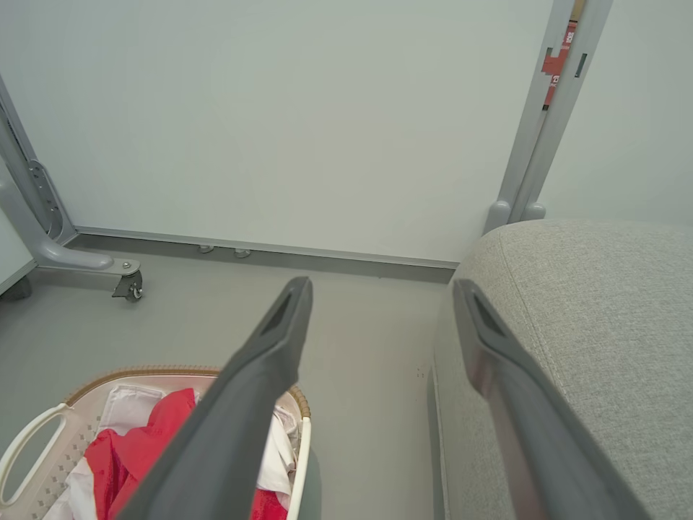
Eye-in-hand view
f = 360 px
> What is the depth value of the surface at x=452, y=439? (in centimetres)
36 centimetres
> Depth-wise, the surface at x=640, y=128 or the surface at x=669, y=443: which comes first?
The surface at x=669, y=443
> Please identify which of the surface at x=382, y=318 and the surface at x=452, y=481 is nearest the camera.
The surface at x=452, y=481
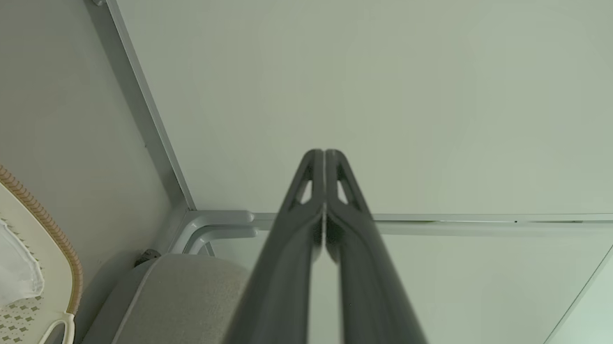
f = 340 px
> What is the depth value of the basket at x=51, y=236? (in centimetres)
42 centimetres
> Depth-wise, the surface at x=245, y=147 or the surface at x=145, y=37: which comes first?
The surface at x=145, y=37
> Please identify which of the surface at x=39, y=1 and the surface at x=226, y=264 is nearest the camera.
The surface at x=39, y=1
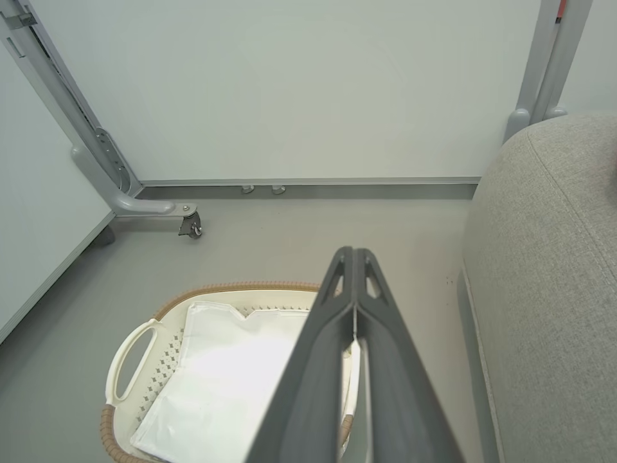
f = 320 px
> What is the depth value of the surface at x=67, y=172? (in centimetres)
71 centimetres
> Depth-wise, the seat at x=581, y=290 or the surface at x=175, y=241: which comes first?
The seat at x=581, y=290
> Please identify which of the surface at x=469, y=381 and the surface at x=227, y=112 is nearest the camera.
The surface at x=469, y=381
